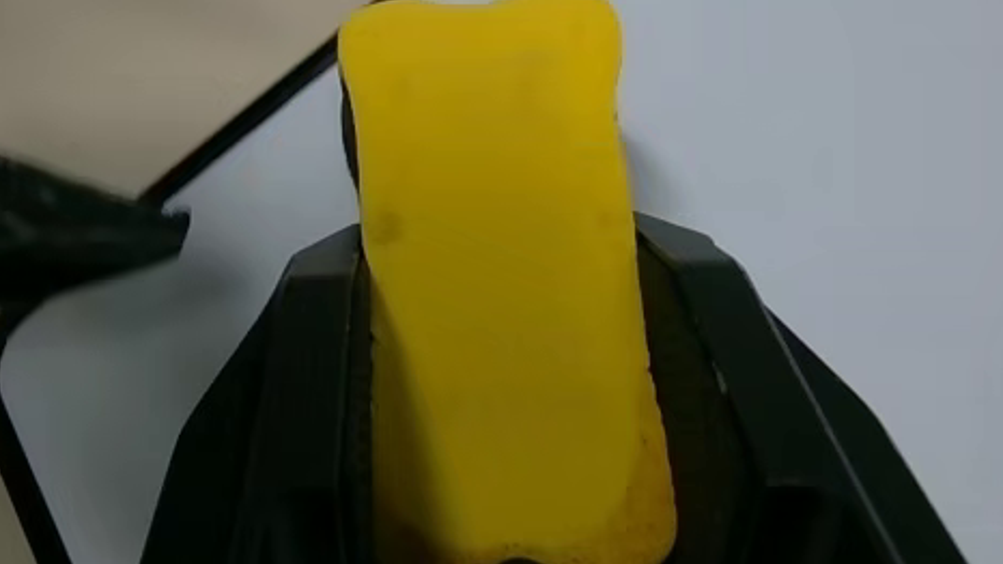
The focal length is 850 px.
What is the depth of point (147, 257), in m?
0.097
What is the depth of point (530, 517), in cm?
7.7
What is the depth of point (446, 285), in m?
0.088
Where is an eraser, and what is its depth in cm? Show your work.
Location: (504, 308)
Edge pixels: (486, 4), (528, 560)
Apparent size = sqrt((528 - 486)^2 + (560 - 4)^2) = 558 px
Real size: about 6.1 cm
Depth = focal length * real size / apparent size = 850 * 6.1 / 558 = 9.3 cm
